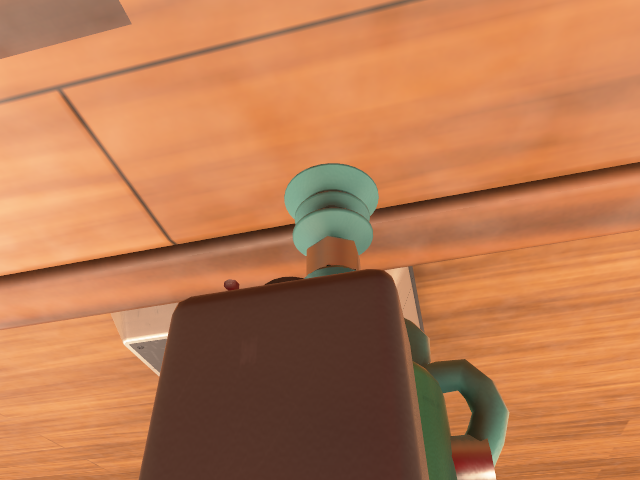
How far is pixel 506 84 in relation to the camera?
0.801ft

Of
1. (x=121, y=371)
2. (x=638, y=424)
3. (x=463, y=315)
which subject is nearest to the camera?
(x=463, y=315)

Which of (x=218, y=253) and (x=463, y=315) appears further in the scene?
(x=463, y=315)

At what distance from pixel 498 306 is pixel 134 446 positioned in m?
1.409

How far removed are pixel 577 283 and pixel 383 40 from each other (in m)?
1.036

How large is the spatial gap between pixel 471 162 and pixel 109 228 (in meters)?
0.222

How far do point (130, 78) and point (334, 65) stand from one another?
0.315 ft

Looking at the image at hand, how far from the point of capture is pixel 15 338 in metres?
1.249

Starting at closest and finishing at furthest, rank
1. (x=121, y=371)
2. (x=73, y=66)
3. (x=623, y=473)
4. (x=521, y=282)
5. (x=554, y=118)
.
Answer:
1. (x=73, y=66)
2. (x=554, y=118)
3. (x=521, y=282)
4. (x=121, y=371)
5. (x=623, y=473)

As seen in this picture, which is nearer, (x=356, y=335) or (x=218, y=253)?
(x=356, y=335)

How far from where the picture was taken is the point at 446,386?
9.5 cm

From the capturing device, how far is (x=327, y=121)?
10.21 inches

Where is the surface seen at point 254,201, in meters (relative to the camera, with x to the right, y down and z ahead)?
(-0.039, -0.023, 0.303)

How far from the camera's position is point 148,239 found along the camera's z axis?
328mm

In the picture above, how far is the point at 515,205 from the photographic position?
0.308 m

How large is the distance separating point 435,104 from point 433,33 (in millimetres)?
38

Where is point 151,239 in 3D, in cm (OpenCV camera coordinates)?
(-10.8, 0.0, 32.8)

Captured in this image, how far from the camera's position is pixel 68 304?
1.259 ft

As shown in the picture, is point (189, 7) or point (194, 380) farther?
point (189, 7)

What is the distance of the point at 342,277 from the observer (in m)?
0.067

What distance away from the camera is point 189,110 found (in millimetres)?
253

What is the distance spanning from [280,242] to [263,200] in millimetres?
41

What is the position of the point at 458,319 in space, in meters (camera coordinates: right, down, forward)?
(0.328, 0.188, 1.206)
